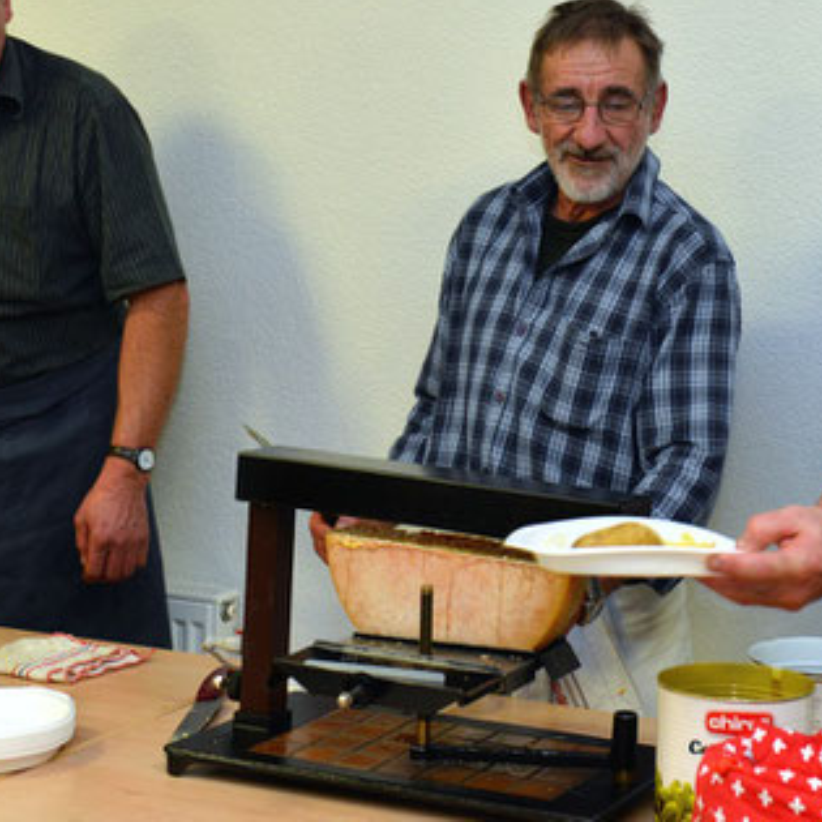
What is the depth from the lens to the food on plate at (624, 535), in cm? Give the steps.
Opposite edges: (574, 541), (661, 539)
True span across the line of sight ≈ 8.6 cm
Span in pixels = √((661 - 574)² + (541 - 539)²) = 87 px
Focal length ≈ 1650 px
Depth = focal length · true span / span in pixels = 1650 · 8.6 / 87 = 163.1 cm
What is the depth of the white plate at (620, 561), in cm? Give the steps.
Opposite edges: (504, 544), (735, 544)
True span across the line of sight ≈ 22.6 cm
Span in pixels = 735 - 504 = 231 px
Depth = focal length · true span / span in pixels = 1650 · 22.6 / 231 = 161.4 cm
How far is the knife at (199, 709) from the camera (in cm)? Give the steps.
Opposite edges: (218, 667), (179, 740)
True span across the line of sight ≈ 10.3 cm
Span in pixels = √((218 - 179)² + (740 - 667)²) = 83 px
Depth = focal length · true span / span in pixels = 1650 · 10.3 / 83 = 204.8 cm
